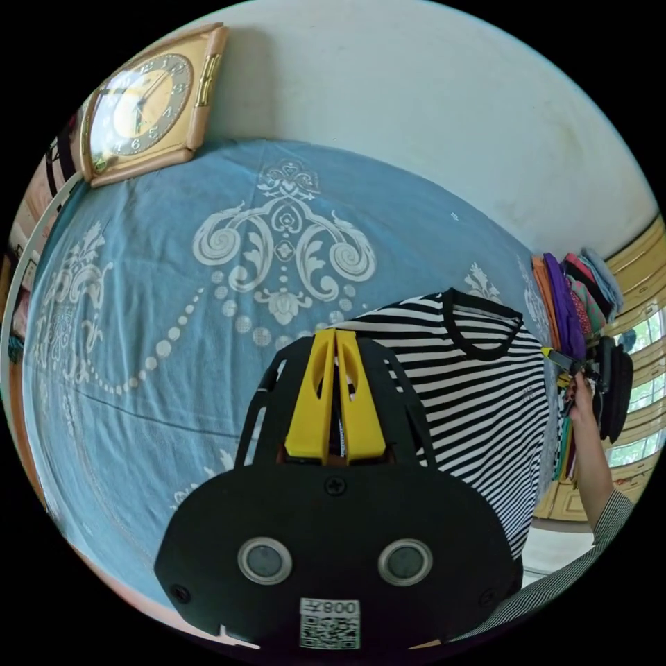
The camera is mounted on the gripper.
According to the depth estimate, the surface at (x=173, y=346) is 21 centimetres from the camera.
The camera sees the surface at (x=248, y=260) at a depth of 27 centimetres.
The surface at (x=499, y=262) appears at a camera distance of 53 centimetres.
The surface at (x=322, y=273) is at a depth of 30 centimetres.
